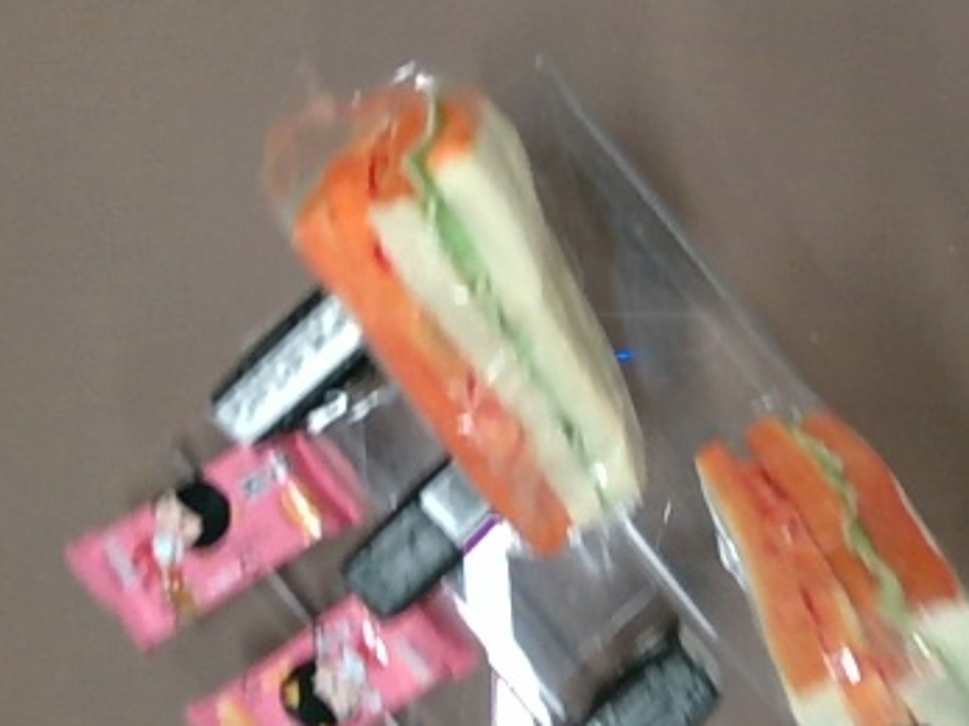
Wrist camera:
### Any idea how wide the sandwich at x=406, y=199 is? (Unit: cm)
5.3

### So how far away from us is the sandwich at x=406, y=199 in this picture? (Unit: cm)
24.5

